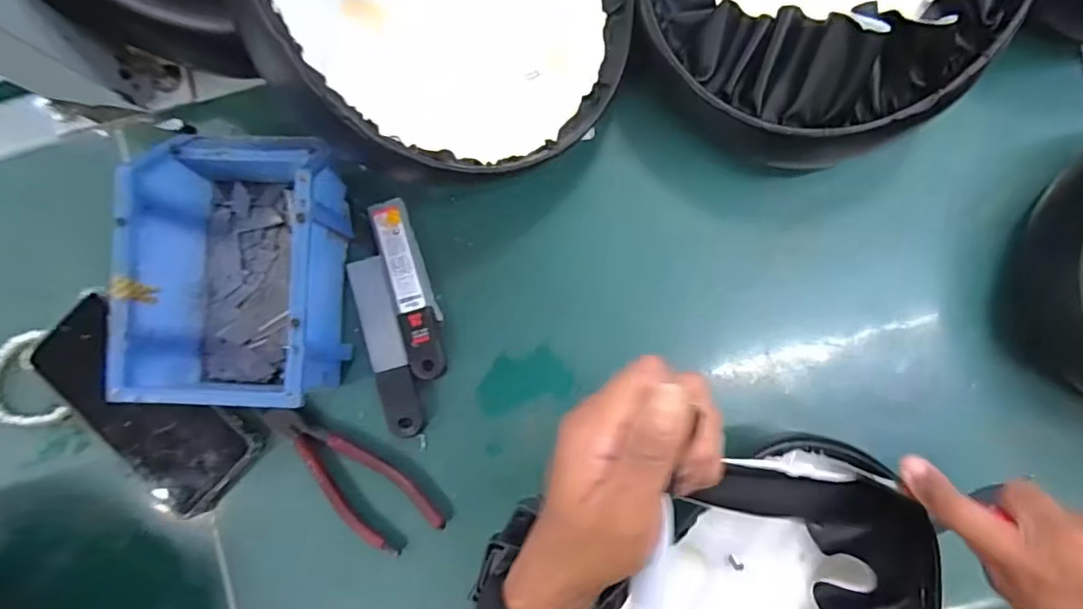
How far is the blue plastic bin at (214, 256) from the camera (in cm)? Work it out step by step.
Edges: (228, 137), (228, 407)
Real span ≈ 17.7 cm
Span in the image = 407 - 137 = 270 px
Focal length ≈ 560 px
Distance from the camera = focal length * real span / span in the image = 560 * 17.7 / 270 = 36.7 cm
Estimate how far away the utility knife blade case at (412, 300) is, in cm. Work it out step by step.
Edges: (387, 200), (435, 378)
Real span ≈ 13.0 cm
Span in the image = sqrt((435 - 387)^2 + (378 - 200)^2) = 184 px
Distance from the camera = focal length * real span / span in the image = 560 * 13.0 / 184 = 39.6 cm
